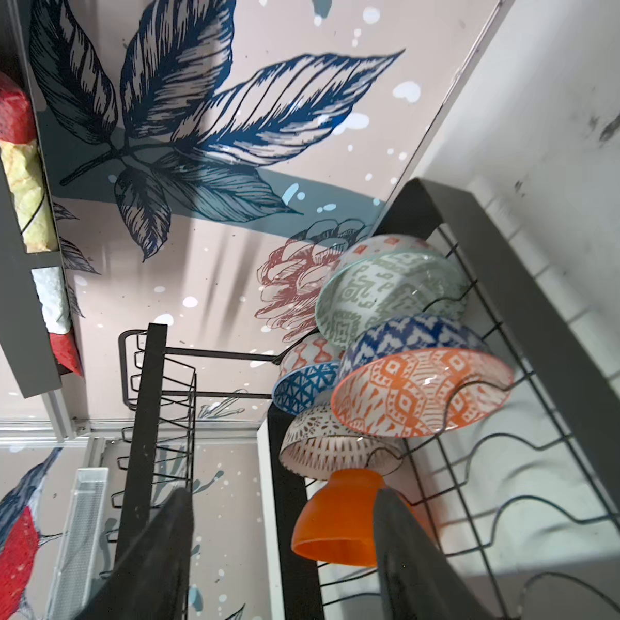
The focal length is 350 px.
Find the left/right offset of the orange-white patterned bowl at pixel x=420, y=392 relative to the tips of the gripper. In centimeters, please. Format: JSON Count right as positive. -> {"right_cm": 11.6}
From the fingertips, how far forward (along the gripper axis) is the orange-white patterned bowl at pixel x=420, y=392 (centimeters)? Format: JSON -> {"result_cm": 16.3}
